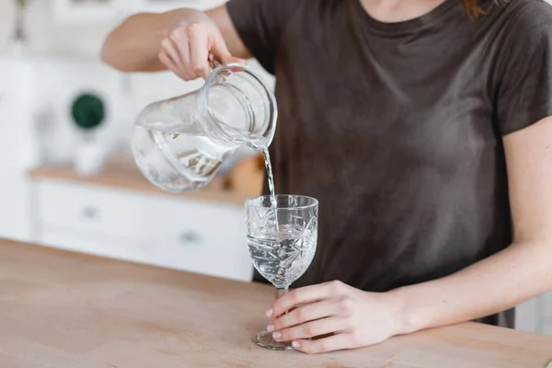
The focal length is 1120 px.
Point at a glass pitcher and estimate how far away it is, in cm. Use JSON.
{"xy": [203, 128], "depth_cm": 135.4}
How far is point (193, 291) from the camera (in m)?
1.432
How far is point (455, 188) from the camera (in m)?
1.477
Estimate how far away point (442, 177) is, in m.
1.475
